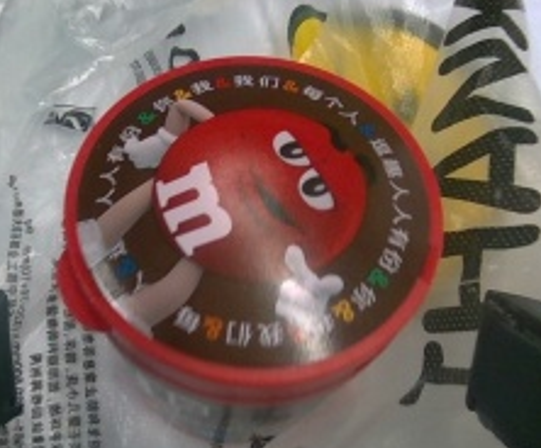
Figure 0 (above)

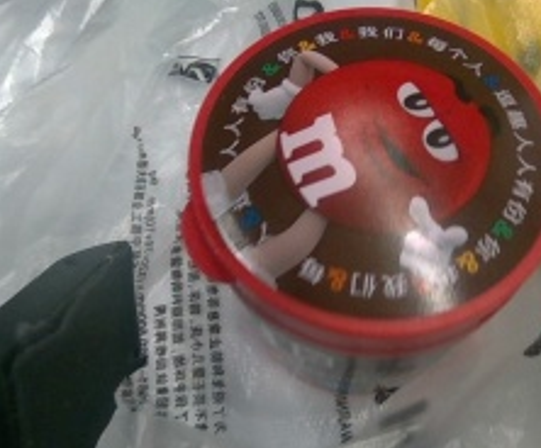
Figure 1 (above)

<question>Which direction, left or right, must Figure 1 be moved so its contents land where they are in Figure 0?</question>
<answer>Left</answer>
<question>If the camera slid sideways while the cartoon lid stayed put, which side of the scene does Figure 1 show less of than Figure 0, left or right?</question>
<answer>Right</answer>
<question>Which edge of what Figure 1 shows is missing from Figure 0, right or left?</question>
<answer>Left</answer>
